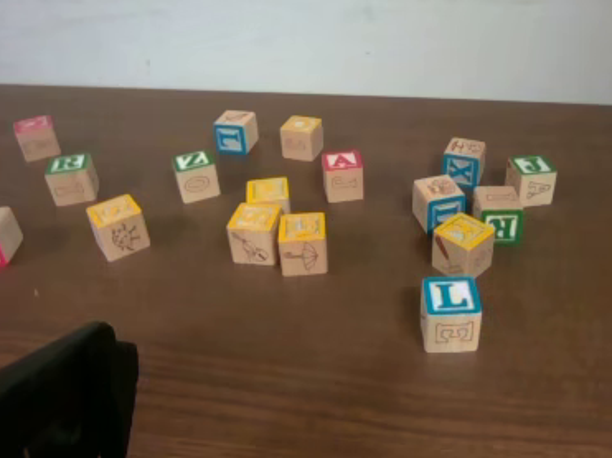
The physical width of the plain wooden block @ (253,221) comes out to 1.3 inches.
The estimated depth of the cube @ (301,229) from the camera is 14.2 inches.
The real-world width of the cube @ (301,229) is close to 1.2 inches.
